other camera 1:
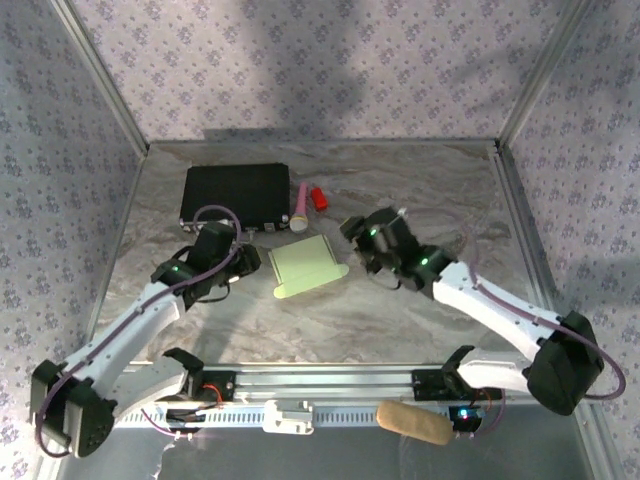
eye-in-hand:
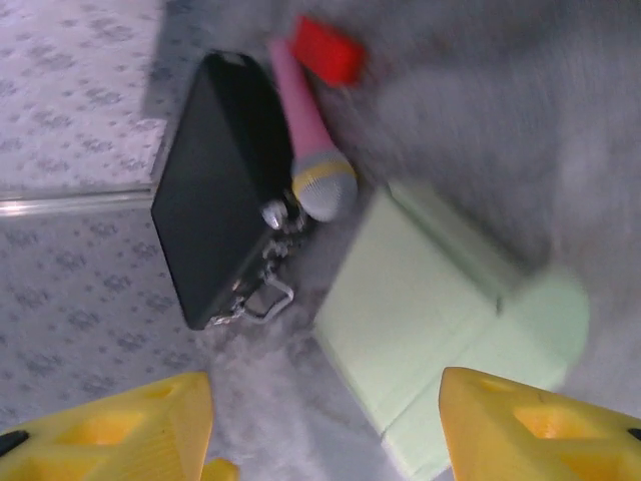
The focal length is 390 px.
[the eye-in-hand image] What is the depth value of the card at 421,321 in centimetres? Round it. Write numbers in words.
Twenty-four centimetres.
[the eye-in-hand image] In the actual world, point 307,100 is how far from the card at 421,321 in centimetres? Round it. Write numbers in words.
Twenty-one centimetres.
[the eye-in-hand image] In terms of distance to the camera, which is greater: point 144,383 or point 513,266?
Point 144,383.
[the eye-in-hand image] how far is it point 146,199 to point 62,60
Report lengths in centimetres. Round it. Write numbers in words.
Thirty-five centimetres.
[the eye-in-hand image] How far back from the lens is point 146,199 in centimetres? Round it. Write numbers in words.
Eighty-three centimetres.
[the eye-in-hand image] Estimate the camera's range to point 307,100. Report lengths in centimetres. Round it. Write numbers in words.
Thirty-four centimetres.
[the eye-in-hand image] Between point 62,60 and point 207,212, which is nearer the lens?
Point 207,212.
